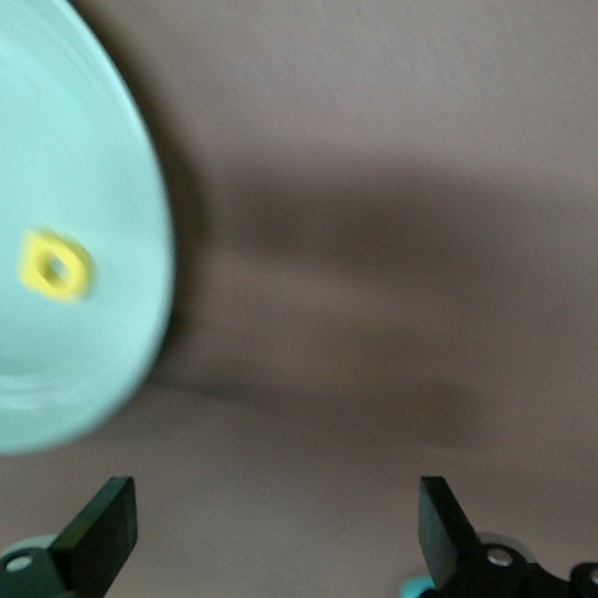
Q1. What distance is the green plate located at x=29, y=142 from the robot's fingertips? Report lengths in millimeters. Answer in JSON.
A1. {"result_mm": 153}

